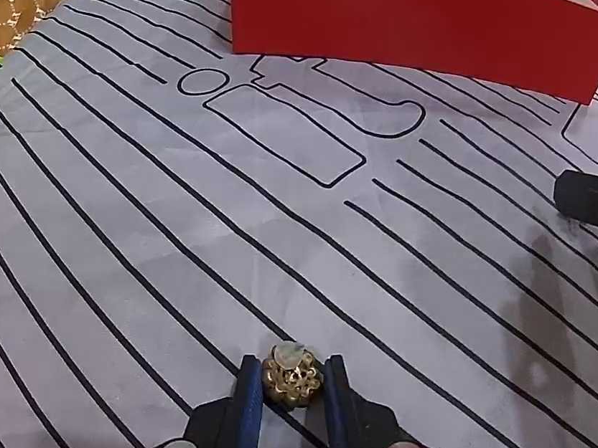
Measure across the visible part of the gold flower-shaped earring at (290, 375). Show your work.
Real size ≈ 1.8 cm
Edges: (274, 402), (308, 349)
Size in pixels = √((308 - 274)² + (402 - 349)²) = 63 px
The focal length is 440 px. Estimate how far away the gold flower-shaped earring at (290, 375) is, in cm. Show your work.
Depth = focal length × real size / size in pixels = 440 × 1.8 / 63 = 12.6 cm
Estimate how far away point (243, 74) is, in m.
0.212
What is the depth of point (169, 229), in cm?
15.5
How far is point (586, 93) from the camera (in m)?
0.218
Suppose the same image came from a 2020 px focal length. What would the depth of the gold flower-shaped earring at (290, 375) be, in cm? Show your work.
Depth = focal length × real size / size in pixels = 2020 × 1.8 / 63 = 57.7 cm
